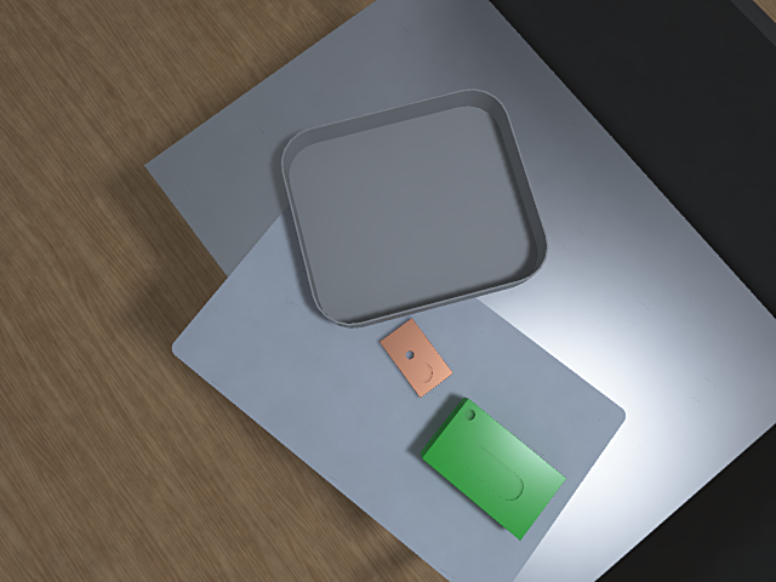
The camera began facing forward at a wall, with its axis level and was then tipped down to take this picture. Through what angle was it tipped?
81°.
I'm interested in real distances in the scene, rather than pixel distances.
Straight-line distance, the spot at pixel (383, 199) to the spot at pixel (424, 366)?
11.3in.
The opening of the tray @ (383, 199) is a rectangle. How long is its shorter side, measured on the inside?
12.7in.
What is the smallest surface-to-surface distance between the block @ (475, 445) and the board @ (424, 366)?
1.6in.
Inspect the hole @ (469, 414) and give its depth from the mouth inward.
0.3in.
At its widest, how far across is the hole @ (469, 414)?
0.6in.
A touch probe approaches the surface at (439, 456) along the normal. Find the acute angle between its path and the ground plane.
90°.
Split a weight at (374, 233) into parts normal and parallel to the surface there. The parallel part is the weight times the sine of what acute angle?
0°.
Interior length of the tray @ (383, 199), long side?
14.6in.
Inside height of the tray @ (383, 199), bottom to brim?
2.0in.
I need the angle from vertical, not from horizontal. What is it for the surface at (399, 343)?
90°.
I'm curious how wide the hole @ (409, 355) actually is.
0.5in.
